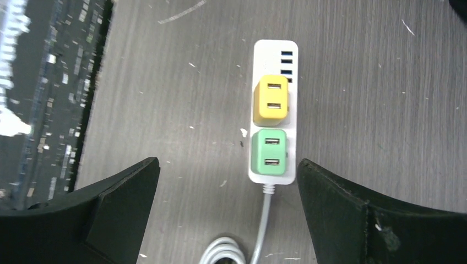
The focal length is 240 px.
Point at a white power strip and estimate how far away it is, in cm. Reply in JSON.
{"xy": [276, 52], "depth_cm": 26.2}
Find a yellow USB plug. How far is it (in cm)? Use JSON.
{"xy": [271, 90], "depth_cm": 21.1}
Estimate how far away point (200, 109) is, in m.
0.29
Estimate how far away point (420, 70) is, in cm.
28.5
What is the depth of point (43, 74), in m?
0.30
